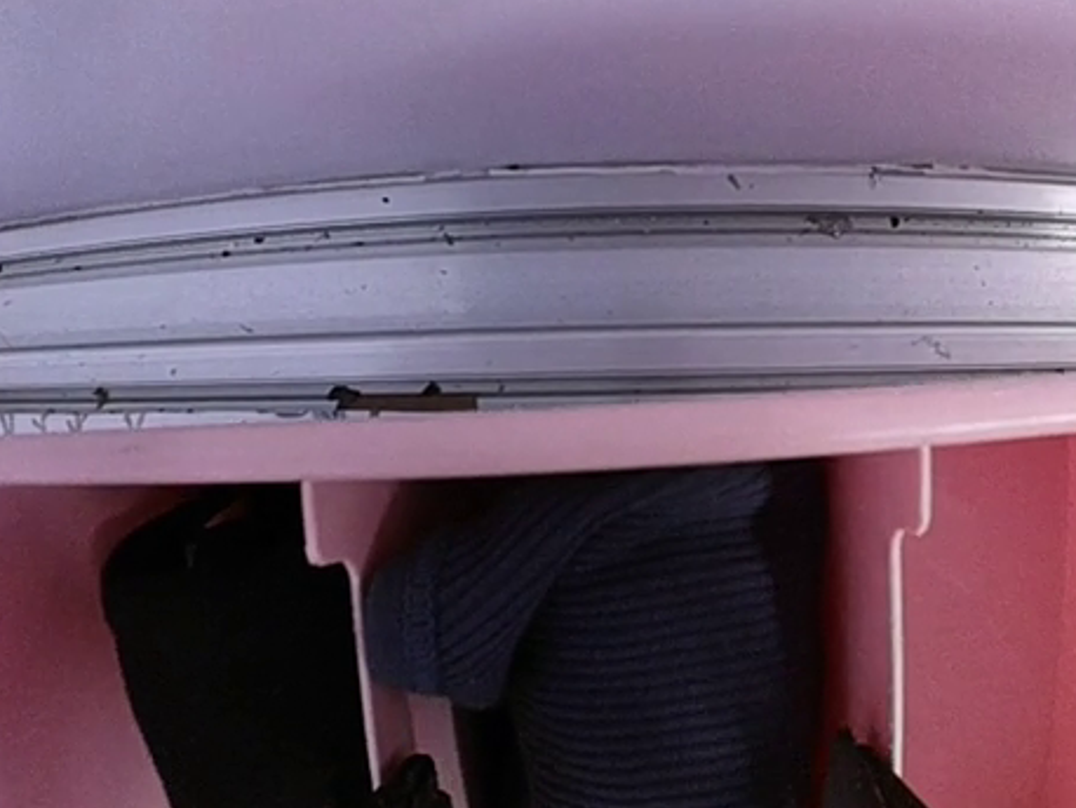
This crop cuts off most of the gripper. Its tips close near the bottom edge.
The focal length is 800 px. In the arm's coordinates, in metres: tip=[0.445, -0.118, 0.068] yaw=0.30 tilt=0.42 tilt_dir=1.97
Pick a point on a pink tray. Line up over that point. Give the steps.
Pink tray: pixel (1048, 428)
Spot straight below the gripper: (636, 789)
Gap right in the image ≈ 0.038 m
Gap up in the image ≈ 0.048 m
Image right, in the arm's axes = (cos(yaw), sin(yaw)) = (cos(0.30), sin(0.30)) = (0.955, 0.296)
Image up, in the arm's axes = (-sin(yaw), cos(yaw)) = (-0.296, 0.955)
Move = gap right × image right + gap up × image up = 0.038 × (0.955, 0.296) + 0.048 × (-0.296, 0.955) = (0.022, 0.057) m
Target = tip + move = (0.445, -0.118) + (0.022, 0.057) = (0.467, -0.061) m
Distance to move = √(0.022² + 0.057²) = 0.061 m
Already lined up (within 0.02 m)? 0.061 ≥ 0.02, so no
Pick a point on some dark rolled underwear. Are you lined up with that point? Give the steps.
Dark rolled underwear: pixel (647, 670)
Spot straight below the gripper: (636, 789)
Gap right in the image ≈ 0.001 m
Gap up in the image ≈ 0.017 m
Image right, in the arm's axes = (cos(yaw), sin(yaw)) = (cos(0.30), sin(0.30)) = (0.955, 0.296)
Image up, in the arm's axes = (-sin(yaw), cos(yaw)) = (-0.296, 0.955)
Move = gap right × image right + gap up × image up = 0.001 × (0.955, 0.296) + 0.017 × (-0.296, 0.955) = (-0.004, 0.017) m
Target = tip + move = (0.445, -0.118) + (-0.004, 0.017) = (0.441, -0.101) m
Distance to move = √((-0.004)² + 0.017²) = 0.017 m
Lined up (within 0.02 m)? 0.017 < 0.02, so yes
